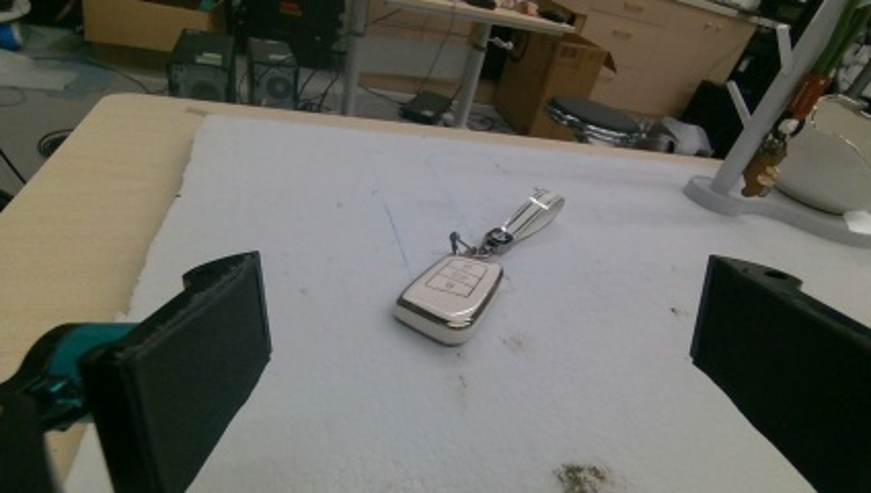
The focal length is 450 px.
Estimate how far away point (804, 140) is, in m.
0.456
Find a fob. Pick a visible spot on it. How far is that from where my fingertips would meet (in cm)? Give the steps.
Where the fingertips would meet: at (473, 275), depth ≈ 11.4 cm
Fob: at (442, 302), depth ≈ 22.1 cm
Ahead = object depth - fingertip depth = 22.1 - 11.4 = 10.7 cm
Right of the fingertips ≈ -0.6 cm
Down from the fingertips ≈ 2.1 cm
Distance = √(ahead² + right² + down²) = √(10.7² + (-0.6)² + 2.1²) = 10.9 cm
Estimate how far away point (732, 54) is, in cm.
286.5
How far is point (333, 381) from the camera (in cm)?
19.1
